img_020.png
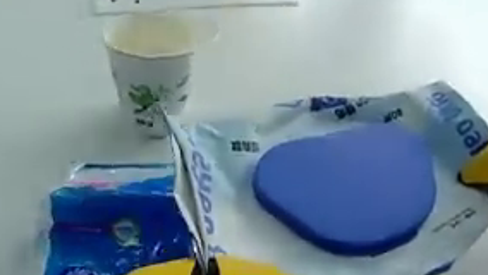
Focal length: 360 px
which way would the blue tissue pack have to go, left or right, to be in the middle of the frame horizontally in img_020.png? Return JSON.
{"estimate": "right"}

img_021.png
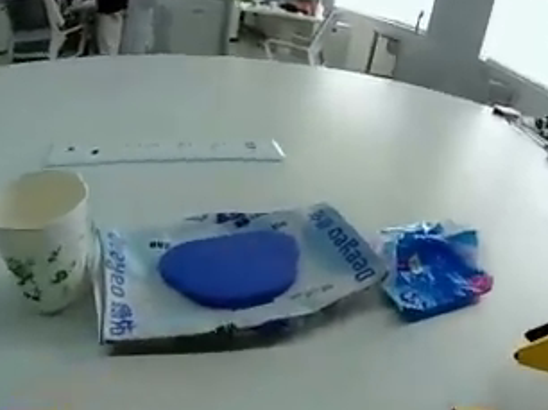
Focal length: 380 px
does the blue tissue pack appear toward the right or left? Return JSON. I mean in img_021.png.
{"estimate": "right"}

